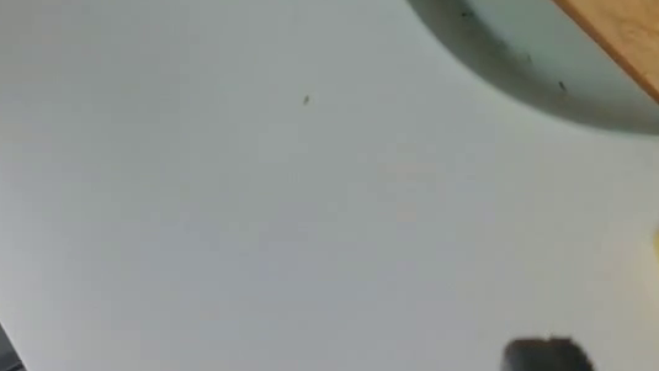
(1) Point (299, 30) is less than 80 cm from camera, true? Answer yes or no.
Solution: yes
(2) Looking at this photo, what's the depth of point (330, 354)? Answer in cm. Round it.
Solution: I'd estimate 37 cm.
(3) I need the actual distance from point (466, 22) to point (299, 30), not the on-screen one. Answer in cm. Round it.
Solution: About 6 cm, straight-line.
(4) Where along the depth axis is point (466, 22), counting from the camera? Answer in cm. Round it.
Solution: Point (466, 22) sits about 36 cm away.
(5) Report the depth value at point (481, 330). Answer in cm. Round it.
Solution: About 36 cm from the camera.
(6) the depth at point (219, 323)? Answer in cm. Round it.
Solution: About 38 cm.
